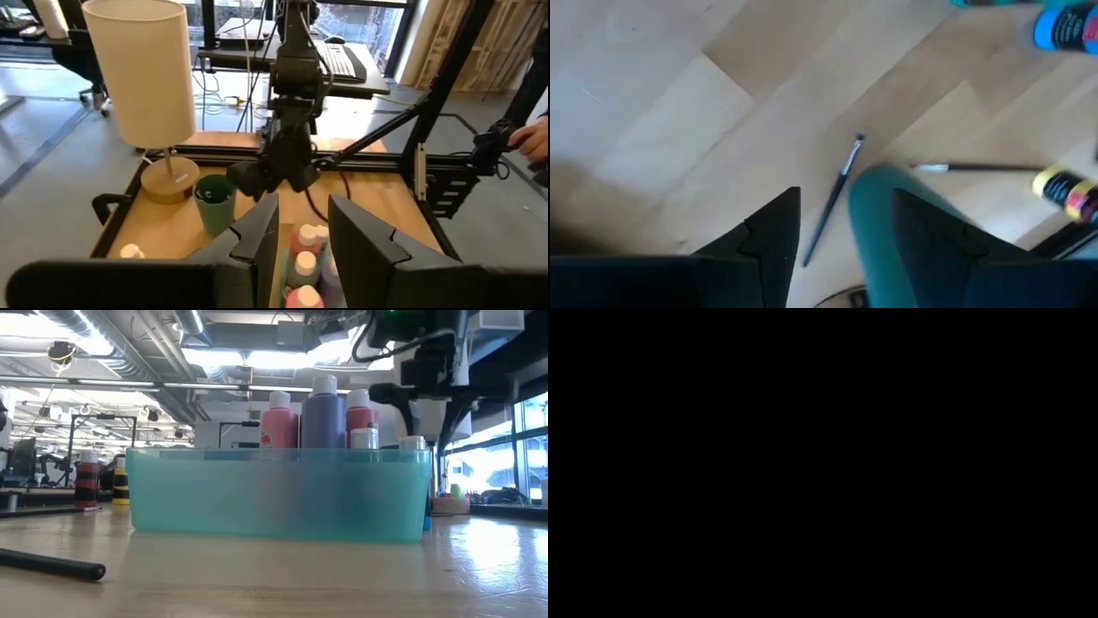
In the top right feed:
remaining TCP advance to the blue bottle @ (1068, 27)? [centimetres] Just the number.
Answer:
10.0
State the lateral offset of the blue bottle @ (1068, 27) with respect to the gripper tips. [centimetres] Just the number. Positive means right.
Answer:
+14.8
